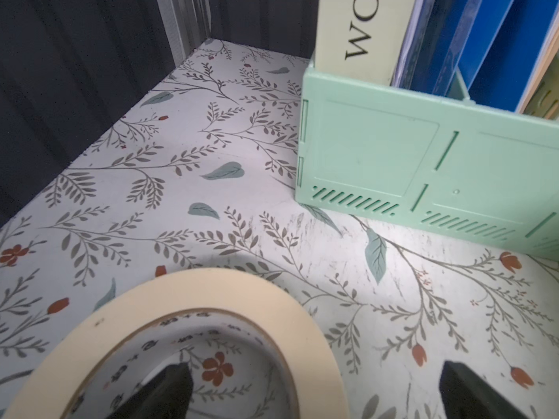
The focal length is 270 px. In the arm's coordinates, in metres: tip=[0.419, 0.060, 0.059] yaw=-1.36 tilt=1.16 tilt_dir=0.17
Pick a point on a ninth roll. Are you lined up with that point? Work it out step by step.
Ninth roll: pixel (253, 291)
Spot straight below the gripper: (310, 381)
Offset right in the picture: about -0.026 m
Offset up in the picture: about 0.033 m
Picture right, in the arm's axes = (cos(yaw), sin(yaw)) = (cos(-1.36), sin(-1.36)) = (0.209, -0.978)
Picture up, in the arm's axes = (-sin(yaw), cos(yaw)) = (0.978, 0.209)
Move = offset right * picture right + offset up * picture up = -0.026 * (0.209, -0.978) + 0.033 * (0.978, 0.209) = (0.027, 0.032) m
New position = tip + move = (0.419, 0.060) + (0.027, 0.032) = (0.446, 0.092) m
Length of the move = sqrt(0.027^2 + 0.032^2) = 0.042 m
Lined up (within 0.02 m)? 0.042 >= 0.02, so no
